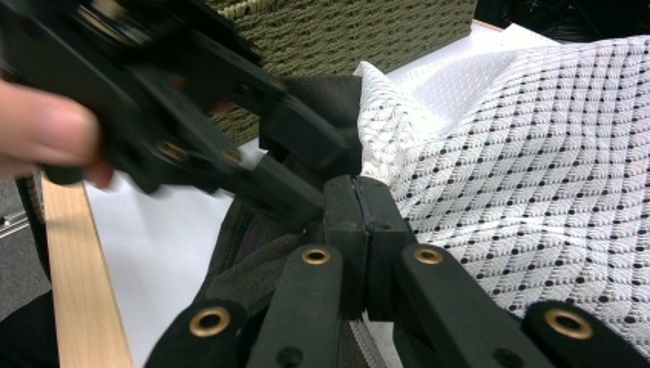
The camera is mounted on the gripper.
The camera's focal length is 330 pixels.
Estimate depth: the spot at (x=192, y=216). approximately 27.3 centimetres
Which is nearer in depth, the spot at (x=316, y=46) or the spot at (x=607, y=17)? the spot at (x=316, y=46)
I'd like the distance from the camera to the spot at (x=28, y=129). approximately 10.2 centimetres
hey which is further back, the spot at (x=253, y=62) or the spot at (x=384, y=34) the spot at (x=384, y=34)
